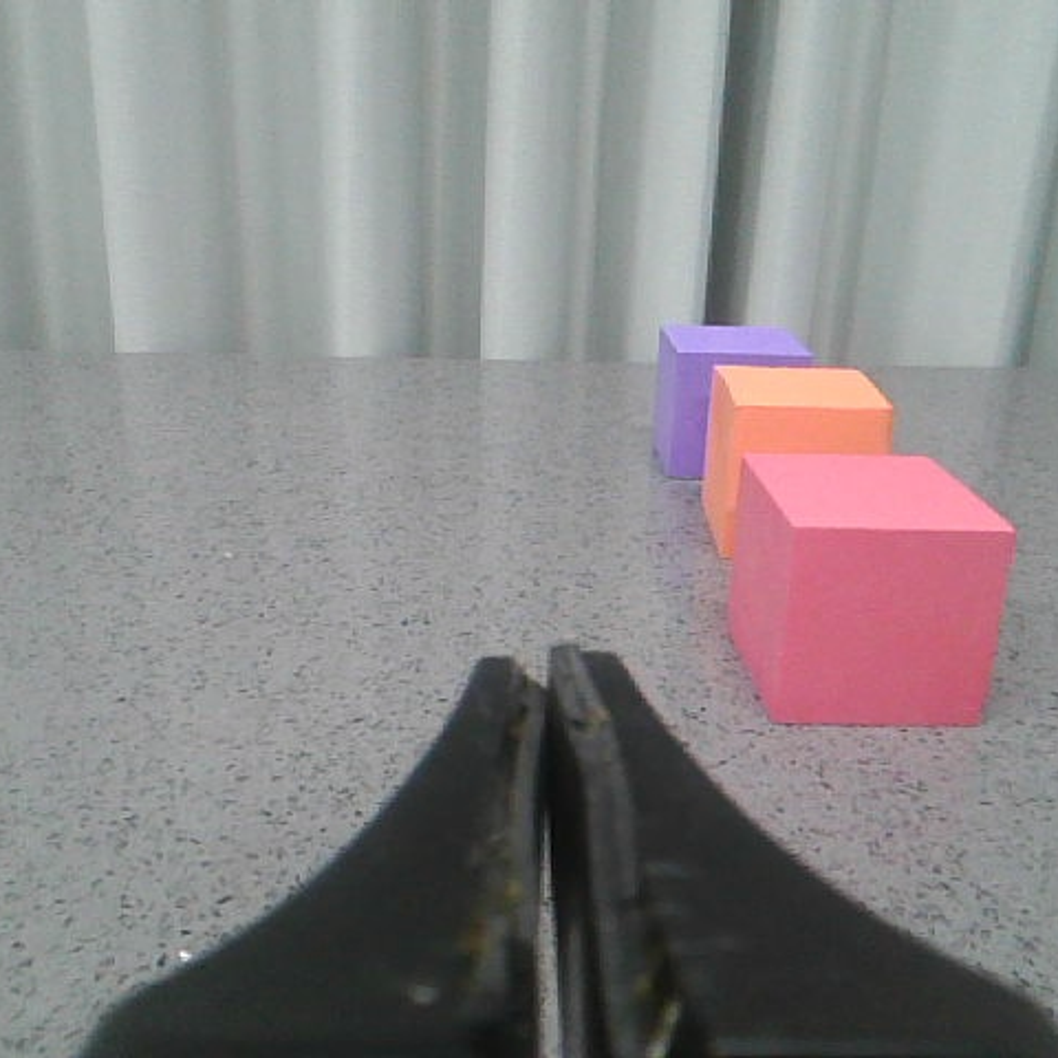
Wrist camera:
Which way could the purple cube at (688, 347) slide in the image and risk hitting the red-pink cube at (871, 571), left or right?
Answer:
right
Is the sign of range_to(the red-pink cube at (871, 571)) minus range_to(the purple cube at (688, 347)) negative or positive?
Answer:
negative
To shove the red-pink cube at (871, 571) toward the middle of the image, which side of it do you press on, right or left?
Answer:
right
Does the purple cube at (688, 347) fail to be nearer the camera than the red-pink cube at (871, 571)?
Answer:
yes
